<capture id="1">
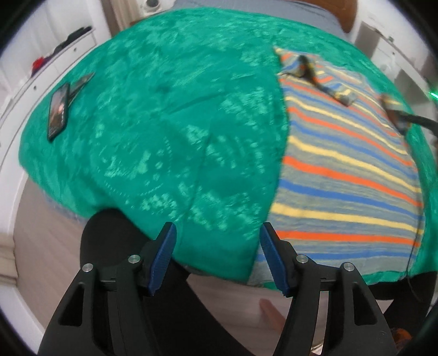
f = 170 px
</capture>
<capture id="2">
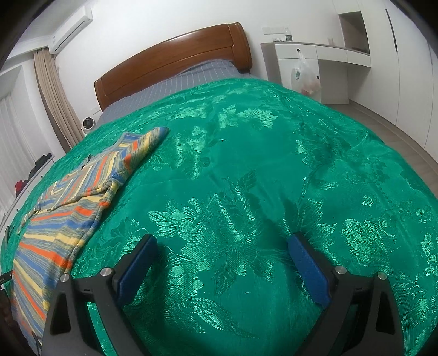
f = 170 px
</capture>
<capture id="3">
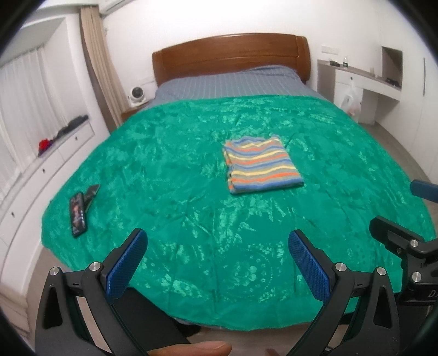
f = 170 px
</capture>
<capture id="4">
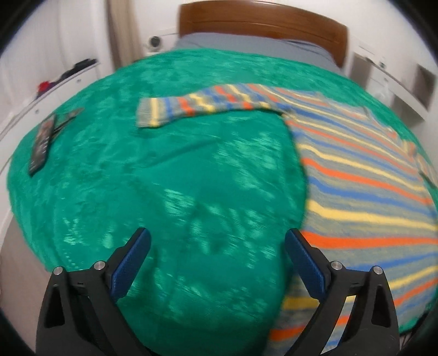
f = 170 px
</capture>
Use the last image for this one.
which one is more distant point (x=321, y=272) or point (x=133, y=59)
point (x=133, y=59)
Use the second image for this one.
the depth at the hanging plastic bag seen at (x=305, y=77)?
I'd say 1.067 metres.
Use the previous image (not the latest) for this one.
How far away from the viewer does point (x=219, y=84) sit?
1.375 metres from the camera.
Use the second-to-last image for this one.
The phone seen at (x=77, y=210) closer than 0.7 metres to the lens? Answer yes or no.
Yes
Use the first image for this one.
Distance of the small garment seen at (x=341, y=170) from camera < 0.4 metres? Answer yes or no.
Yes
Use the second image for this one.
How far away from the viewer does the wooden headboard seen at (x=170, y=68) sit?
Somewhere near 1.346 metres.
